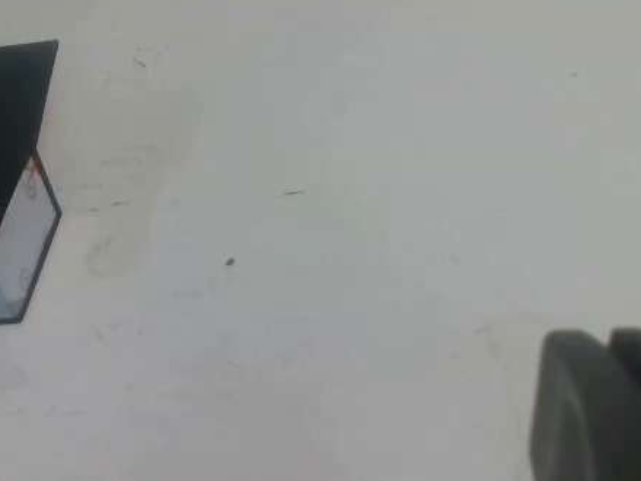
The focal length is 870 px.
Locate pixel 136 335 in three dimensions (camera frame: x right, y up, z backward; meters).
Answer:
(-0.069, -0.036, -0.323)

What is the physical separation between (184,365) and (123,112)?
0.593ft

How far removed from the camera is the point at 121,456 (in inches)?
11.09

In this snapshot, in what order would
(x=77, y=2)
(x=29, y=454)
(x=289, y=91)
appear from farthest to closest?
(x=77, y=2), (x=289, y=91), (x=29, y=454)

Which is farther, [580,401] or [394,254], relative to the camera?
[394,254]

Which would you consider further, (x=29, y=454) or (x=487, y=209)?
(x=487, y=209)

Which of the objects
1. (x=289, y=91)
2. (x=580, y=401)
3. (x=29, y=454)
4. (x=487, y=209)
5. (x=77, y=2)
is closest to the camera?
(x=580, y=401)

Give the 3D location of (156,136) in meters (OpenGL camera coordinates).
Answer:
(-0.080, 0.051, -0.423)

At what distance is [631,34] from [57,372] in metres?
0.320

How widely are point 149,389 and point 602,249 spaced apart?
173 mm

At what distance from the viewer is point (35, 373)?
0.313 m

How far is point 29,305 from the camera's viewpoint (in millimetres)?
342

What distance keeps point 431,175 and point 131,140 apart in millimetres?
148

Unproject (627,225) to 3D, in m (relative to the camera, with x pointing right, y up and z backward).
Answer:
(0.115, 0.006, -0.342)

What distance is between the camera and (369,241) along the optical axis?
1.149 ft

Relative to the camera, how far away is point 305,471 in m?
0.271

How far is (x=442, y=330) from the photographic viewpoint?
0.310 metres

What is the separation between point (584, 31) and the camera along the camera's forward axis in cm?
45.5

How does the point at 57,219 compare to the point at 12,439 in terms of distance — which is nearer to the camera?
the point at 12,439

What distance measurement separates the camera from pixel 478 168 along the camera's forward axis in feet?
1.243

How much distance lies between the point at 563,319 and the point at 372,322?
65 millimetres

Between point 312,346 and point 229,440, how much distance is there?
4.7 centimetres

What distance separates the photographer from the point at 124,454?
0.282 m
